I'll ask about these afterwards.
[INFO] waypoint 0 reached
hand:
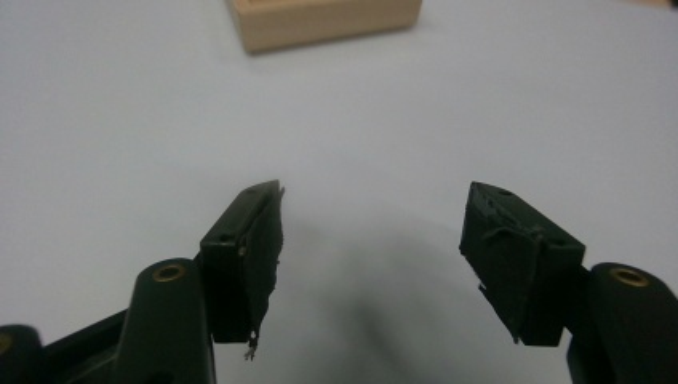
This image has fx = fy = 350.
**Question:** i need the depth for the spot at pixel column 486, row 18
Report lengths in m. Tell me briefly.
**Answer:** It's 0.264m away.

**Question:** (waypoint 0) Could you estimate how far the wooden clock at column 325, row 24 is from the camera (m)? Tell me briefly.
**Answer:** Depth: 0.218m.

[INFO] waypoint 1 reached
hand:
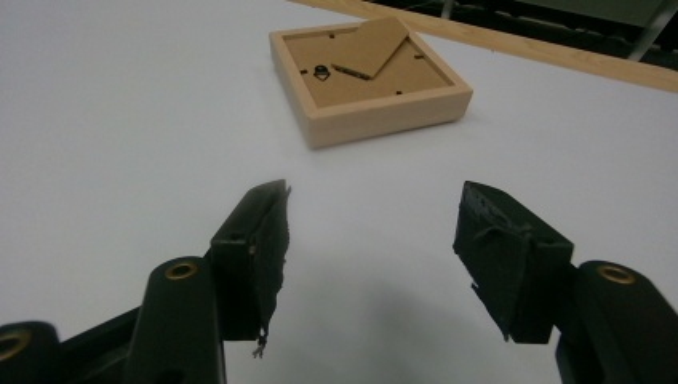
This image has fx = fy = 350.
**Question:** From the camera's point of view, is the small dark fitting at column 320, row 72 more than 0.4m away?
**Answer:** no

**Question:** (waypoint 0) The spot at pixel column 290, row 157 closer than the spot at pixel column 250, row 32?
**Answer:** yes

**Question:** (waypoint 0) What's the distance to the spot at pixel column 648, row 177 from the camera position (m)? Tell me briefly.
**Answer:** The spot at pixel column 648, row 177 sits about 0.182m away.

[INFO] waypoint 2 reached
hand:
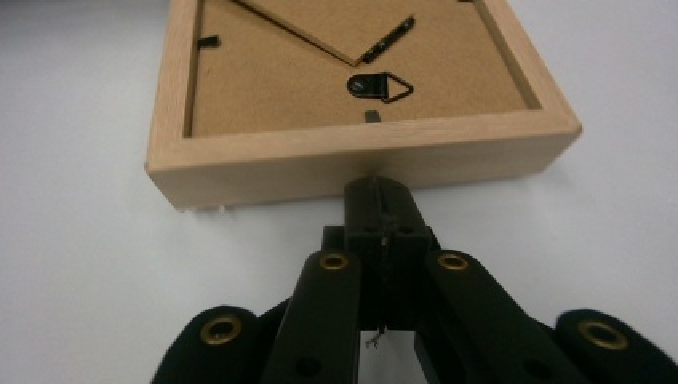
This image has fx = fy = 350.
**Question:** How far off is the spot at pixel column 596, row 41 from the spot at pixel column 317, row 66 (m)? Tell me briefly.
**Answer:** They're about 0.149m apart.

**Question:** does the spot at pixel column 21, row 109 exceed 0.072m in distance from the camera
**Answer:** yes

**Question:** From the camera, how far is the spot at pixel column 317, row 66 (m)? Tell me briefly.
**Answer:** Somewhere near 0.103m.

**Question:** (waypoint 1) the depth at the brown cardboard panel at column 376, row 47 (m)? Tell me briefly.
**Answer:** Estimated at 0.275m.

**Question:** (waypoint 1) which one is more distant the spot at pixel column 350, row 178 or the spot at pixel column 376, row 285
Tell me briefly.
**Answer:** The spot at pixel column 350, row 178 is the more distant one.

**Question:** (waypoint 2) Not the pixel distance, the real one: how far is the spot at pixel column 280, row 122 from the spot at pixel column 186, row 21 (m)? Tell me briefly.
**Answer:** My estimate is 0.047m.

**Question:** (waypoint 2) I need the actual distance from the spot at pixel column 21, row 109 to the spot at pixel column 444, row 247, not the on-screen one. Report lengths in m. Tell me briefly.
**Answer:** I'd say 0.162m.

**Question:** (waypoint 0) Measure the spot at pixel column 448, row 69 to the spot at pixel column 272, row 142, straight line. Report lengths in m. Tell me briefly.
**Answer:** Just about 0.126m.

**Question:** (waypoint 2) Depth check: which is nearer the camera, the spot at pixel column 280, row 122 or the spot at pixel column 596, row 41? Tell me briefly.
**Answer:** That's the spot at pixel column 280, row 122.

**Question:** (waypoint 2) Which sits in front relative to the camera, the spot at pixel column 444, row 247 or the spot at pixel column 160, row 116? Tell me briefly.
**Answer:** The spot at pixel column 160, row 116.

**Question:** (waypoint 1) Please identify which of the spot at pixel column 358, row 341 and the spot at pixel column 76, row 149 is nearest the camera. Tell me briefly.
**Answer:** The spot at pixel column 358, row 341, it seems.

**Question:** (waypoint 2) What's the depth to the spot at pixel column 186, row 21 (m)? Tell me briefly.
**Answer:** About 0.104m from the camera.

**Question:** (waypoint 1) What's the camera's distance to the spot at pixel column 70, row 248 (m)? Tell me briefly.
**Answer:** 0.183m, roughly.

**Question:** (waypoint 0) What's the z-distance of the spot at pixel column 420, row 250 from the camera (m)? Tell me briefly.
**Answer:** About 0.149m.

